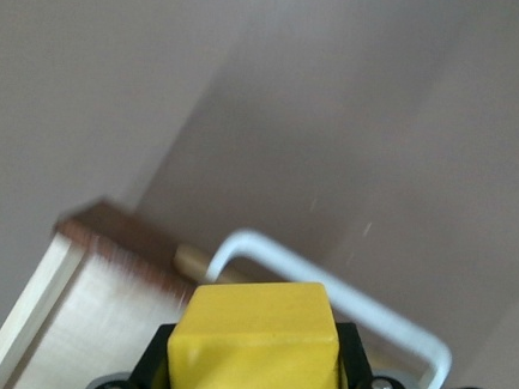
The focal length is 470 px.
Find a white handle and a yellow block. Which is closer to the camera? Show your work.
White handle: at (246, 243), depth ≈ 27.0 cm
Yellow block: at (252, 347), depth ≈ 12.8 cm
Compare the depths: 12.8 < 27.0
Closer to the camera: yellow block
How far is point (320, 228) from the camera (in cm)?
41.8
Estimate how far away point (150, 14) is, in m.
0.379
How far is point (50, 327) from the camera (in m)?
0.295
